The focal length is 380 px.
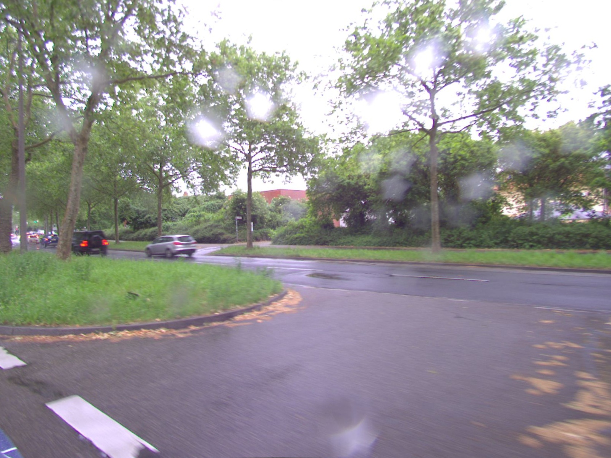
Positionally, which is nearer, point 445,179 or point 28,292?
point 28,292

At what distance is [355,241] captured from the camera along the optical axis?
28.3 meters

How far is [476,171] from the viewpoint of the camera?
2255cm

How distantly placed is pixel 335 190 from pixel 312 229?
12.1ft

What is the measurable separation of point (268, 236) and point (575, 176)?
25779 mm

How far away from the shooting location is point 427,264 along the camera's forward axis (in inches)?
661

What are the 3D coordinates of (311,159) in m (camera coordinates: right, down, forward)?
(0.41, -4.61, 26.10)

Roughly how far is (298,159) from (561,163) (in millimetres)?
15028

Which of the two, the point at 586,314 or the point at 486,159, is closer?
the point at 586,314

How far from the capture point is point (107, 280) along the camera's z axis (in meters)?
8.08

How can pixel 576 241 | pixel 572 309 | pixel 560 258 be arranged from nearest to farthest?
pixel 572 309, pixel 560 258, pixel 576 241

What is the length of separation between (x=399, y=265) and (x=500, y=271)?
13.9 ft

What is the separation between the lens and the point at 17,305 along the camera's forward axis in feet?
20.8

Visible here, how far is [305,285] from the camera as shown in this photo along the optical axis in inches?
469

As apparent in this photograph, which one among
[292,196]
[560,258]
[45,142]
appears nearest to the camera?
[560,258]

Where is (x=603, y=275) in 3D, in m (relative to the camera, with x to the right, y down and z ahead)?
(9.38, 1.44, 12.70)

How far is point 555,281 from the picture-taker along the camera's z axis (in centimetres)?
1156

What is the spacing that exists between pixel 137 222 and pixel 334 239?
125ft

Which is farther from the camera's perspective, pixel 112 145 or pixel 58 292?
pixel 112 145

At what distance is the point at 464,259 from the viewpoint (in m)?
16.5

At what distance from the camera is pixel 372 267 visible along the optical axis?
659 inches

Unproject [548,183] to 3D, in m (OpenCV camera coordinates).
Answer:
(13.03, -2.41, 21.42)

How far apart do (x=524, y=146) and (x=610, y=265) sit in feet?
24.8
